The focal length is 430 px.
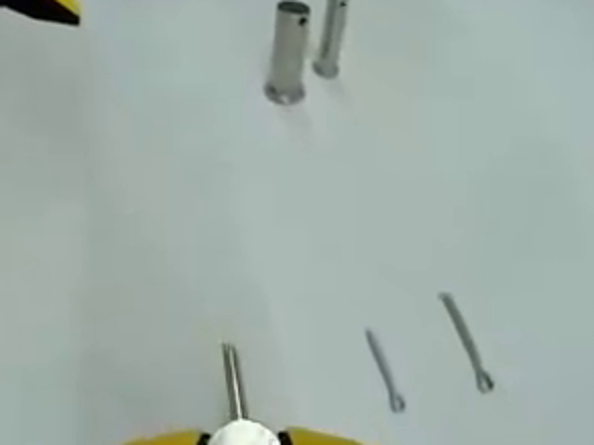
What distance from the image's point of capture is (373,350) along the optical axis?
183 millimetres

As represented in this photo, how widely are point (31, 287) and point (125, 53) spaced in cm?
19.6

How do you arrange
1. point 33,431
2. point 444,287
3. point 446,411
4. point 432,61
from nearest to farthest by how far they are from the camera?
point 33,431 < point 446,411 < point 444,287 < point 432,61

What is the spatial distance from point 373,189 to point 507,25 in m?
0.335

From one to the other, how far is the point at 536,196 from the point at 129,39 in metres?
0.319

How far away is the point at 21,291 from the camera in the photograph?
0.568 feet

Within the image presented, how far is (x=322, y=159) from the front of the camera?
0.800 feet

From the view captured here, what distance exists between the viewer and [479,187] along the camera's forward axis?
0.250 metres

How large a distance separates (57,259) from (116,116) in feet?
0.343

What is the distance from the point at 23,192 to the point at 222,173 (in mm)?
115

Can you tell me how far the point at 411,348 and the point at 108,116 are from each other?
21.9 cm

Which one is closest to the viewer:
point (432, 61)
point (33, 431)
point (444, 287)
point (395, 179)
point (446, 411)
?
point (33, 431)

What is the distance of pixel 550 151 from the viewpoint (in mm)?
286

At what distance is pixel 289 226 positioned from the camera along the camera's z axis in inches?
8.46

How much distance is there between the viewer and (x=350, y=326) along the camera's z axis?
18.8 centimetres

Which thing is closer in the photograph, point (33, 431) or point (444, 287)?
point (33, 431)

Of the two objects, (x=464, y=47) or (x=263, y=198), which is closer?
(x=263, y=198)

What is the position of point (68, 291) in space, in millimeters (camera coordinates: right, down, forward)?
(-105, 32, 178)

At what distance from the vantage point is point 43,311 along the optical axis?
0.170 metres

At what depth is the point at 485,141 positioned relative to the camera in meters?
0.277

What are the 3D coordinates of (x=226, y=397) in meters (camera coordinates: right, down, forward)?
(-0.027, 0.071, 0.163)

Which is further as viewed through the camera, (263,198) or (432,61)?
(432,61)

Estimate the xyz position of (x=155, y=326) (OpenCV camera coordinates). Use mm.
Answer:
(-60, 45, 175)
